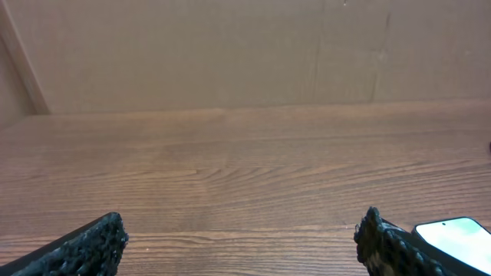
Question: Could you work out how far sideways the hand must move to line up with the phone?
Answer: right: 23.1cm

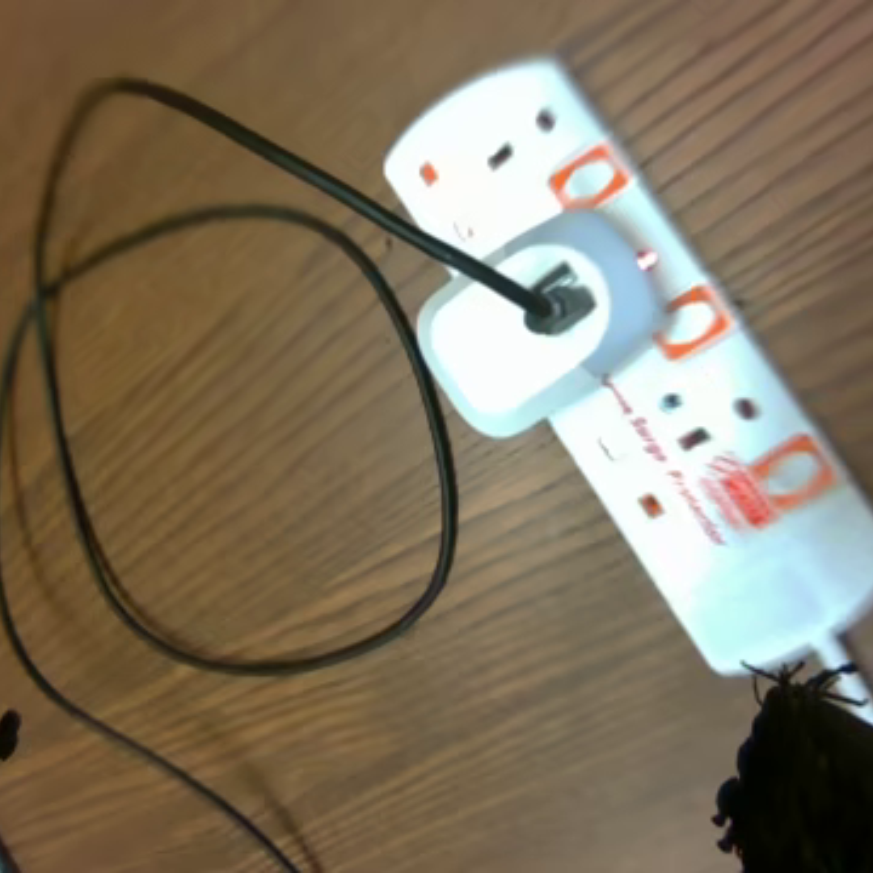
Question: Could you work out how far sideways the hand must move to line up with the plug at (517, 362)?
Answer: right: 4.0cm

